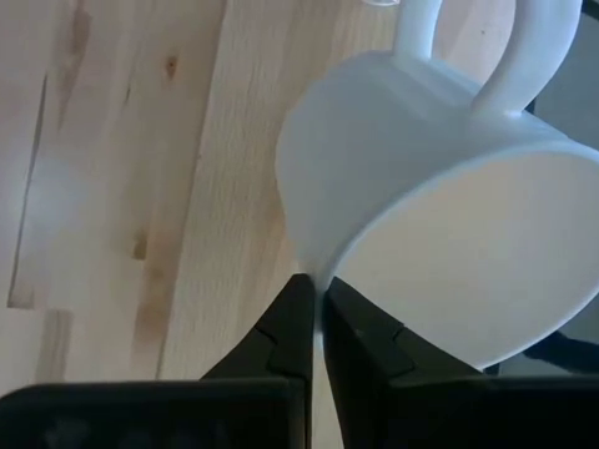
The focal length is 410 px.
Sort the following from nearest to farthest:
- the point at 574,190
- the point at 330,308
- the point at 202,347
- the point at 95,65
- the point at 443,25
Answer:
the point at 330,308
the point at 574,190
the point at 202,347
the point at 443,25
the point at 95,65

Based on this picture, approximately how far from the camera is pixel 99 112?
0.30 metres

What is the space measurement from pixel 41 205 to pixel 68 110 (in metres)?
0.07

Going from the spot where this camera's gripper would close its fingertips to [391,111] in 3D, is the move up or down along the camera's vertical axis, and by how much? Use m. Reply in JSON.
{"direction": "up", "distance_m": 0.050}

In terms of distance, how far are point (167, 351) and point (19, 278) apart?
170 mm

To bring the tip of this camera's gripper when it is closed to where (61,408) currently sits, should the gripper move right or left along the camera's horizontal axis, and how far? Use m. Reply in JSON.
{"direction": "left", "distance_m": 0.027}

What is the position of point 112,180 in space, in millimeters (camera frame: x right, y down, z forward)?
(-142, -34, 302)

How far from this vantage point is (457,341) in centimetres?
14.4

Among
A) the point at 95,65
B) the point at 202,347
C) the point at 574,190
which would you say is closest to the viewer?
the point at 574,190

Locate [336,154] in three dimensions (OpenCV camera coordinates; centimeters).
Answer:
(1.0, -2.0, 11.5)

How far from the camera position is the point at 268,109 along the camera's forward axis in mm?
196

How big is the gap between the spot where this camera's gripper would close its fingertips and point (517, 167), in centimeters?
7.1

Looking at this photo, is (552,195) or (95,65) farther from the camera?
(95,65)

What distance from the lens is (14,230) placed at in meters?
0.28

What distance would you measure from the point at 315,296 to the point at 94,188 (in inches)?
10.27

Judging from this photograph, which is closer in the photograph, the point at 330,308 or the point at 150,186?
the point at 330,308

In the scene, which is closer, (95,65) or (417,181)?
(417,181)

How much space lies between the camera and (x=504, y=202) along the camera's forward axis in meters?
0.14

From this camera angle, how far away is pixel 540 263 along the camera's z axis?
135 millimetres

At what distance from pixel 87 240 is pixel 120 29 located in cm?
16.1

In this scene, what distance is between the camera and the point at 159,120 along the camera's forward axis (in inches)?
12.40

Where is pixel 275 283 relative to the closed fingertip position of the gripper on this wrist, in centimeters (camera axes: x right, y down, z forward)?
(-1.9, 1.0, 9.2)

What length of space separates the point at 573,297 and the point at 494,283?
2.4 centimetres

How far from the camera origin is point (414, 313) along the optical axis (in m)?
0.15

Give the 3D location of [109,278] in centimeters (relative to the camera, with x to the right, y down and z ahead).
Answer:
(-14.5, 4.1, 30.4)

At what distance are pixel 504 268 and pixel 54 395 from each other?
0.471 feet

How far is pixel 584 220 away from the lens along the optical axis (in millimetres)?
118
